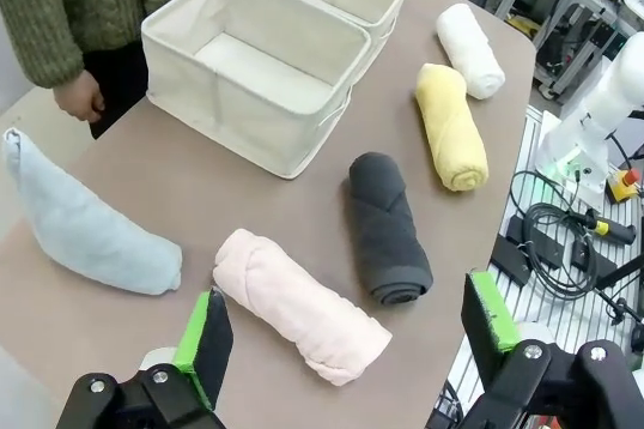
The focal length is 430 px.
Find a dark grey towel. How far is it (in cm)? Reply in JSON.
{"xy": [393, 265], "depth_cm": 50.4}
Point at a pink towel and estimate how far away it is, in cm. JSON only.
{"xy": [338, 339], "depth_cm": 44.0}
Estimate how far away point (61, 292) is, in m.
0.472
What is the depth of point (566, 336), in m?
0.720
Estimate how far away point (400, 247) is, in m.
0.516
